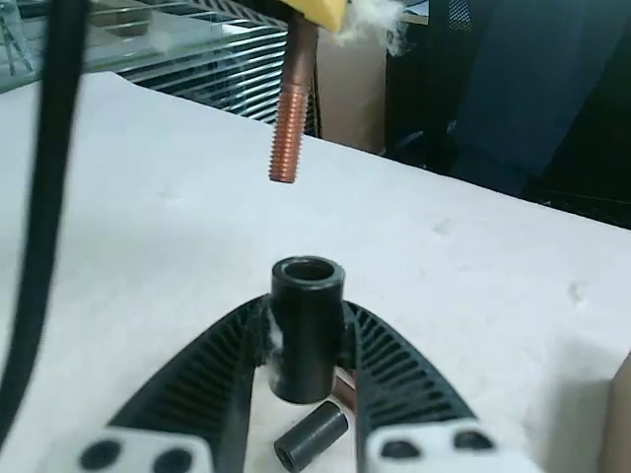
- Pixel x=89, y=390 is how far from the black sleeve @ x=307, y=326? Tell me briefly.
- roughly 18.3 centimeters
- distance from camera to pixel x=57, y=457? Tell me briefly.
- Roughly 6.9 centimeters.
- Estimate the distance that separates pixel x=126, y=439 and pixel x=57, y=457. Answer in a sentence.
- That's roughly 1.0 centimeters.
